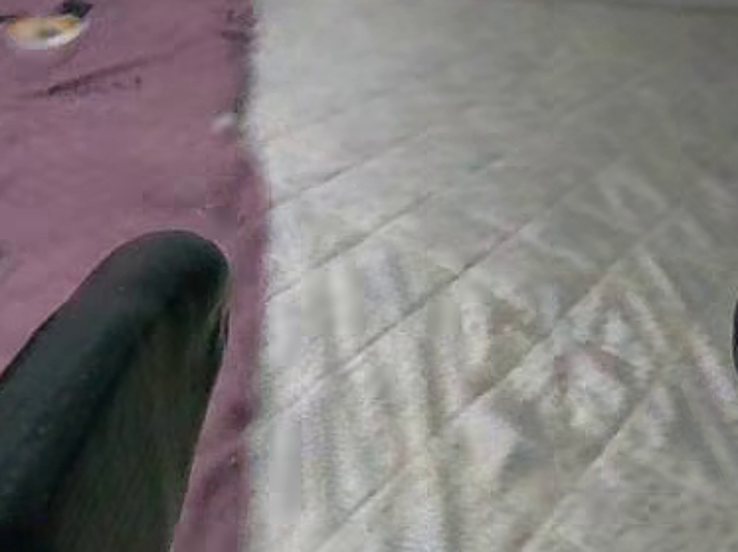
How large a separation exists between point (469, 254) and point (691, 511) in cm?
28.9

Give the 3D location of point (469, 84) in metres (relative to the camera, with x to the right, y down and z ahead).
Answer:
(0.126, -0.240, 0.995)

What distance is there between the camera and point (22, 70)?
842 mm

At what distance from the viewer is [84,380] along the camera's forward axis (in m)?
0.07

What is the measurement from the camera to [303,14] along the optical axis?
1.12m

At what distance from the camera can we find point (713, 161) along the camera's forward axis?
0.91m

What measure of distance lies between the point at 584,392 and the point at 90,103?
54.6 centimetres

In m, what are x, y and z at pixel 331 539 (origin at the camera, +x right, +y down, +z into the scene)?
(-0.021, 0.153, 0.479)

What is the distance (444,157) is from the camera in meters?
0.84

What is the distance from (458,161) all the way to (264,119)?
21.2cm

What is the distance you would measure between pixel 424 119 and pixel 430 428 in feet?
1.49

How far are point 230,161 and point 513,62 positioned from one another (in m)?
0.49

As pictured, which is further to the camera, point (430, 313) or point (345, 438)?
point (430, 313)

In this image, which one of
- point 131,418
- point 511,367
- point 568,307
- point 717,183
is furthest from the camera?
point 717,183

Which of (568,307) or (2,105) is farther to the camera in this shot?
(2,105)

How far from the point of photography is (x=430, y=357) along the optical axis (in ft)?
1.98

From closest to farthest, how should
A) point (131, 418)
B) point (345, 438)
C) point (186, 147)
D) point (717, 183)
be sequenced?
point (131, 418)
point (345, 438)
point (186, 147)
point (717, 183)

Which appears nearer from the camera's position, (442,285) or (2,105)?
(442,285)

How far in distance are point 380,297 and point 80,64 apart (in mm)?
445

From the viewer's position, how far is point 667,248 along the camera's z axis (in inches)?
29.68

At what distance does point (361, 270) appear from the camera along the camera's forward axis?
679 mm

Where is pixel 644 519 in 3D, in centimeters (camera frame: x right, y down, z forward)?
(17.5, 15.5, 50.5)

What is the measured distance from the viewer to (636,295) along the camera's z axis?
68.9 cm
